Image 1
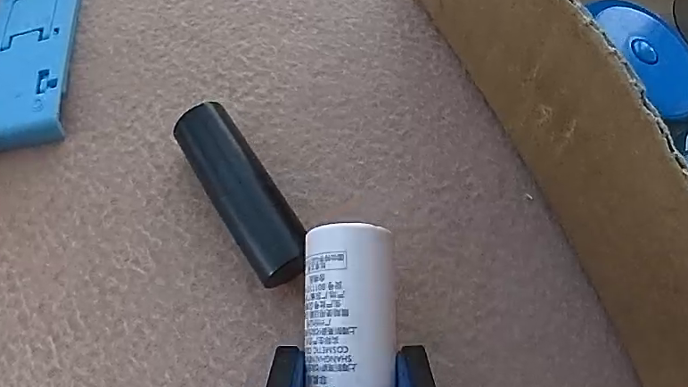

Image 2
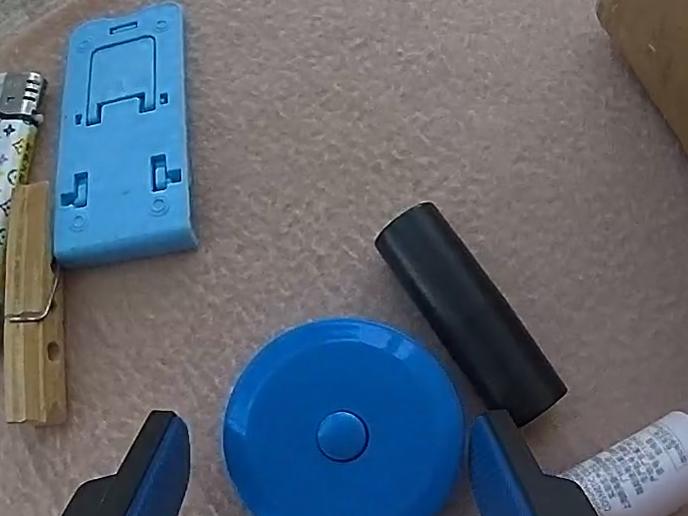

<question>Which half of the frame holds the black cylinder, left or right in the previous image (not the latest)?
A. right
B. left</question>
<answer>B</answer>
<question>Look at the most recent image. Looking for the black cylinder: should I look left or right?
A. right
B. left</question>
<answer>A</answer>
